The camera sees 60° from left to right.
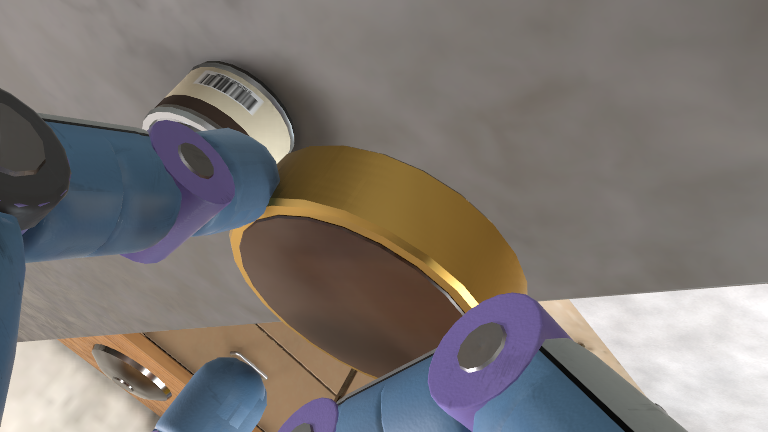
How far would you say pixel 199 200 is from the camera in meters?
0.118

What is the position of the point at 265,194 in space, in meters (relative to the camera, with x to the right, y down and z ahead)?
(-0.026, -0.005, 0.146)

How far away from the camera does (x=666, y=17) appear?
0.780ft

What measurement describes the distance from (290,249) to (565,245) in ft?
0.749

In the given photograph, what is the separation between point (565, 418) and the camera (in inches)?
3.10

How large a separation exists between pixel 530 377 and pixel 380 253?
0.190 ft

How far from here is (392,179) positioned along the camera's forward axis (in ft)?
0.474

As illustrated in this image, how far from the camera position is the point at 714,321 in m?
1.883

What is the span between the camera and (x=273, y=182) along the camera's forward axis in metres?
0.148

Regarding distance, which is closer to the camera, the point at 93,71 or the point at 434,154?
the point at 434,154

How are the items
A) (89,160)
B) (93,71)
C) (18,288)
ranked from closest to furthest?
(18,288) → (89,160) → (93,71)

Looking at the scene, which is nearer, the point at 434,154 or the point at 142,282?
the point at 434,154

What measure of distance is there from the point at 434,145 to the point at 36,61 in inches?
11.79

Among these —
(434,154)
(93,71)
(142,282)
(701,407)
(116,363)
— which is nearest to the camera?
(434,154)

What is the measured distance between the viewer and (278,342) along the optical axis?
5.441 ft

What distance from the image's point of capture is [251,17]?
334 mm

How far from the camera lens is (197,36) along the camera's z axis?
1.193 ft

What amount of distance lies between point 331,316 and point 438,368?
0.074m

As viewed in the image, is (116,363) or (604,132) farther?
(116,363)

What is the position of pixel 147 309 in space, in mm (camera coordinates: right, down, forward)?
(-270, 107, 768)

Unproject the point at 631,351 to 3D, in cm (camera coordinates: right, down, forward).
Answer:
(80.0, 43.8, 217.1)

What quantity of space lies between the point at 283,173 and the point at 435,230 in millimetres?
40

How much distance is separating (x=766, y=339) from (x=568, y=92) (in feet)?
6.165
